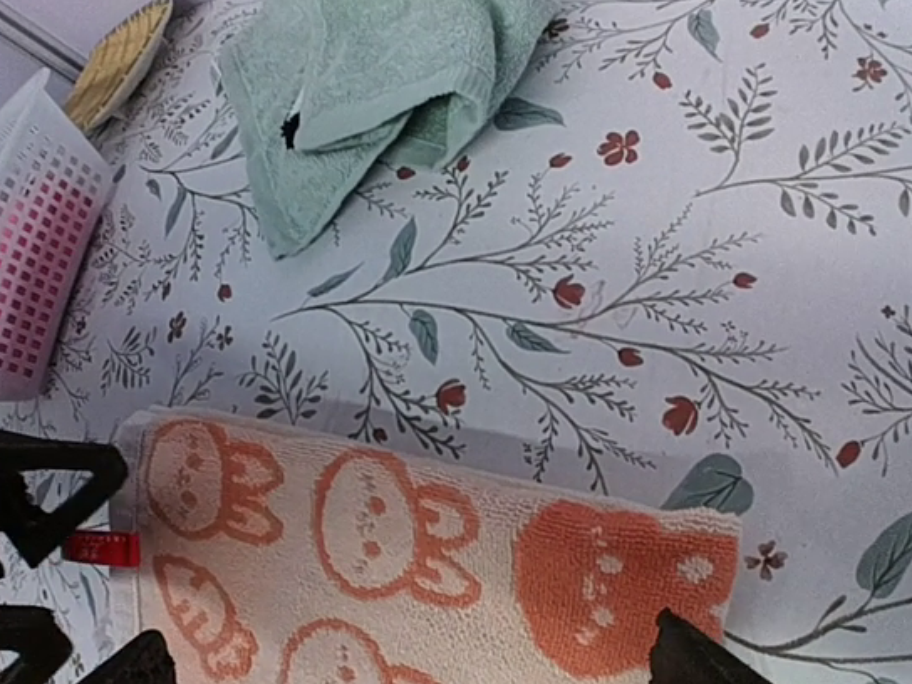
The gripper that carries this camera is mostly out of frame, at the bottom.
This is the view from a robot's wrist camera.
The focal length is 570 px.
What's the along-axis gap between the gripper tips and the red tag?
=> 10.2 cm
Q: how far are the fingertips from the cloth at [383, 57]?
=> 21.9 cm
Tell me whether the red tag is left or right of the end effector.
=> left
